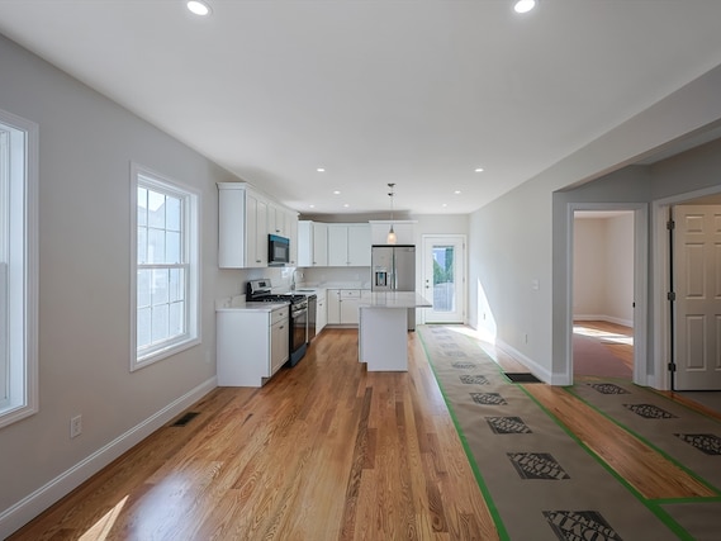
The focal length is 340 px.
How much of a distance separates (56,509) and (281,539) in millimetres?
1381

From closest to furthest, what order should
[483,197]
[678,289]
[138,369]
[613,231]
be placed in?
[138,369] < [678,289] < [483,197] < [613,231]

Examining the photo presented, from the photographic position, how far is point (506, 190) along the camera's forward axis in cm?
521

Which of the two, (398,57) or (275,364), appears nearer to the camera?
(398,57)

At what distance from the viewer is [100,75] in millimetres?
2217

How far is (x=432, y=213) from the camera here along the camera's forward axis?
303 inches

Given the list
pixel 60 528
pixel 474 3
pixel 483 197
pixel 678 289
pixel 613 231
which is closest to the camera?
pixel 474 3

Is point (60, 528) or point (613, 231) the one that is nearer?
point (60, 528)

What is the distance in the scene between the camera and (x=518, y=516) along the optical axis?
1.86 metres

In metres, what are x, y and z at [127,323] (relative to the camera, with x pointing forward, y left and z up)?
(2.75, 1.80, -0.41)

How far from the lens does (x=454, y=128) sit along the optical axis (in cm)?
287

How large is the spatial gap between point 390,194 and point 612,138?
3.26 m

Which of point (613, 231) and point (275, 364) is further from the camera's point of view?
point (613, 231)

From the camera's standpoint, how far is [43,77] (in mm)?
2074

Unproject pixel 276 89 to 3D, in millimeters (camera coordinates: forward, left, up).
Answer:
(2293, 545, 1201)

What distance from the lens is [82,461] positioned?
2.33m

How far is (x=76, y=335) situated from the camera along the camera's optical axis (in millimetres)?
2303

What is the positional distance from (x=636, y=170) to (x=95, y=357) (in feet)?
17.9

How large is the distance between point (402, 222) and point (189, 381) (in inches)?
190

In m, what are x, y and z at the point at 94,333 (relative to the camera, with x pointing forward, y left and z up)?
(2.44, 1.82, -0.44)

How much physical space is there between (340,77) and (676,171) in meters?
3.73

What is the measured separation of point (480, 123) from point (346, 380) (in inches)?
126

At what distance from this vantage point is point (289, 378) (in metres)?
4.40
